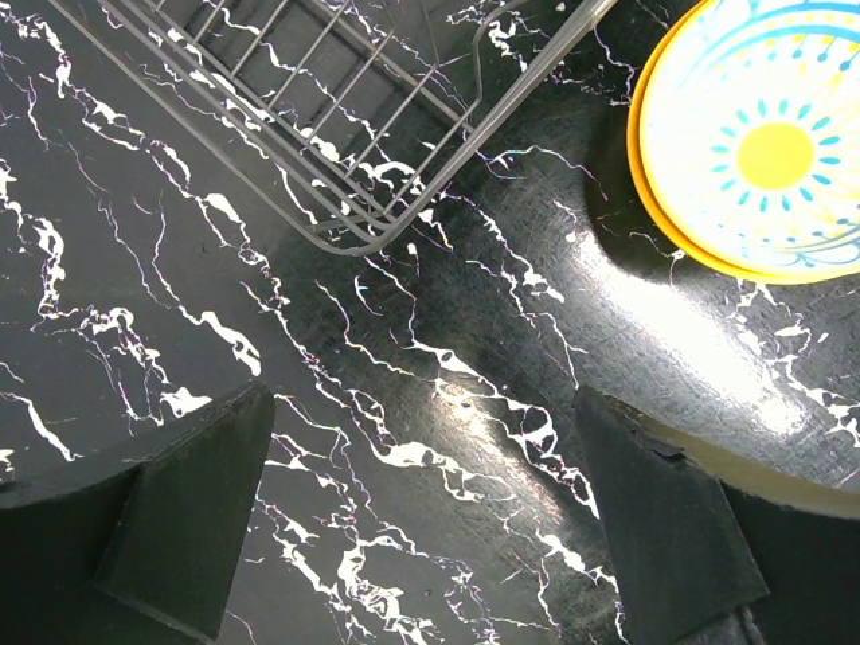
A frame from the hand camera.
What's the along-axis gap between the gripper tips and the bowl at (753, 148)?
About 134 millimeters along the axis.

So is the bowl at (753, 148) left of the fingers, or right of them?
Right, I think.

